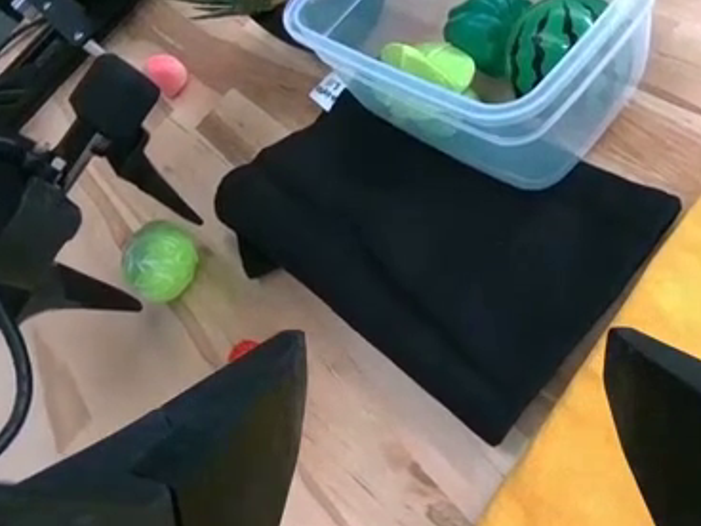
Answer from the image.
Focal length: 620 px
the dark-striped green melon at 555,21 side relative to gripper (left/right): Right
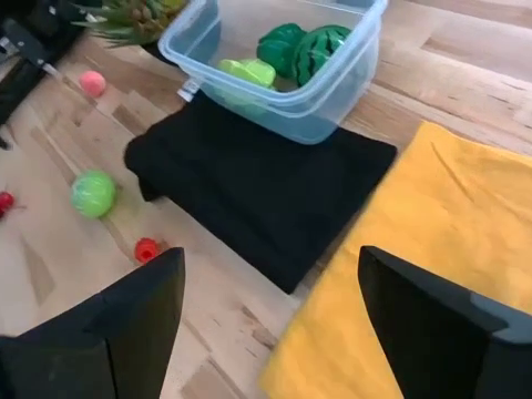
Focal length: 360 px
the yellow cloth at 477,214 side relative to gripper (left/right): Right
